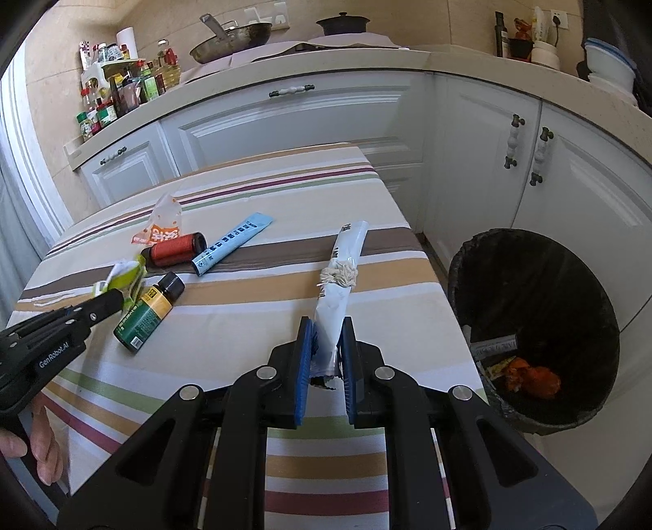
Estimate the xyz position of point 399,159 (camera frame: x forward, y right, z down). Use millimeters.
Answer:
(740, 234, -334)

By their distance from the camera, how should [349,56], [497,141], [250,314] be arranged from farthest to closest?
[349,56]
[497,141]
[250,314]

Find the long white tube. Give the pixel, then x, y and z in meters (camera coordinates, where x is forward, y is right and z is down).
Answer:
[342,277], at (0.141, 0.008, 0.008)

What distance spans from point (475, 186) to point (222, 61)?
2.785 ft

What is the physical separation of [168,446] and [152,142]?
805 millimetres

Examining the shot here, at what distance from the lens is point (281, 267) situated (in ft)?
0.607

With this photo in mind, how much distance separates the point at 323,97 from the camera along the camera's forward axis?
576 millimetres

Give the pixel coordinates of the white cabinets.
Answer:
(571, 183)

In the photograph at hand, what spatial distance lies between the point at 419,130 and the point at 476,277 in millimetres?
574

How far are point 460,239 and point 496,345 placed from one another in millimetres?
453

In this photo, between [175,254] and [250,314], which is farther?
[175,254]

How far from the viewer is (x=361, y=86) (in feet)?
1.842

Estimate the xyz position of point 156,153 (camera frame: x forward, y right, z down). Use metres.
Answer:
(0.577, -0.515, -0.330)

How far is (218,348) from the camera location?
14.0 cm

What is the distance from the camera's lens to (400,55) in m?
0.487

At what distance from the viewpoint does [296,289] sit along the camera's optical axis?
168 mm

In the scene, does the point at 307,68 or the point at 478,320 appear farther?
the point at 307,68

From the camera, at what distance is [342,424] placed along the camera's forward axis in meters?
0.103

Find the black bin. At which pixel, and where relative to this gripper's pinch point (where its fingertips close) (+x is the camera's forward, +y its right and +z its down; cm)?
[534, 326], offset (17.0, 33.9, 6.7)

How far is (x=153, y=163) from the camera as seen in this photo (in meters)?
0.594
